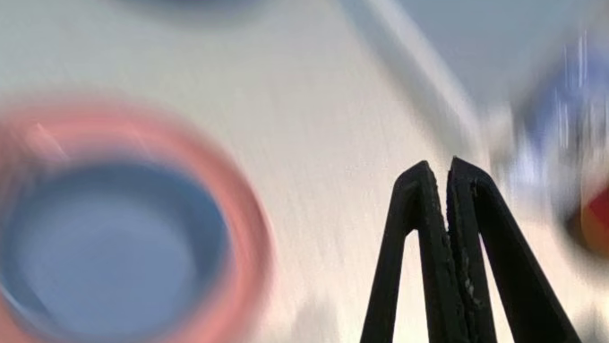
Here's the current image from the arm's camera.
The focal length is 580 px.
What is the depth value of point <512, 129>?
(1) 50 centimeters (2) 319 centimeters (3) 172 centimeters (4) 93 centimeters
1
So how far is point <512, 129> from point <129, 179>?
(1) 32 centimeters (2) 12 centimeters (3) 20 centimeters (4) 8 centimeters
1
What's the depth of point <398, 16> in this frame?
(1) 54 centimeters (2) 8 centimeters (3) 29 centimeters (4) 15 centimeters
1
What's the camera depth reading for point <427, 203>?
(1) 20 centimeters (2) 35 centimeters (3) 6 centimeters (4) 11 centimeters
4
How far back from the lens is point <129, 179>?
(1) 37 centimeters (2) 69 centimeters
1
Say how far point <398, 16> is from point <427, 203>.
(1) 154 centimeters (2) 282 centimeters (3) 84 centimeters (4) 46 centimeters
4
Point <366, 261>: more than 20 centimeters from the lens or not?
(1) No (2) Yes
2
